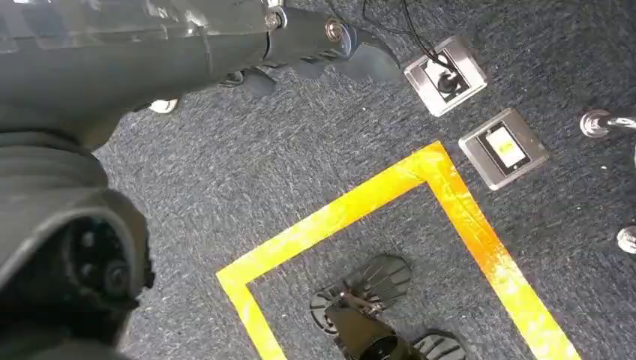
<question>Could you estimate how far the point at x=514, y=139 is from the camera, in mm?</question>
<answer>Close to 616 millimeters.</answer>
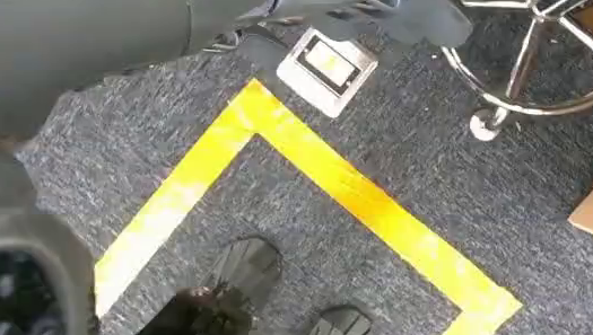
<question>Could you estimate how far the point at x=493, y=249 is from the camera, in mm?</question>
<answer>Close to 770 millimeters.</answer>
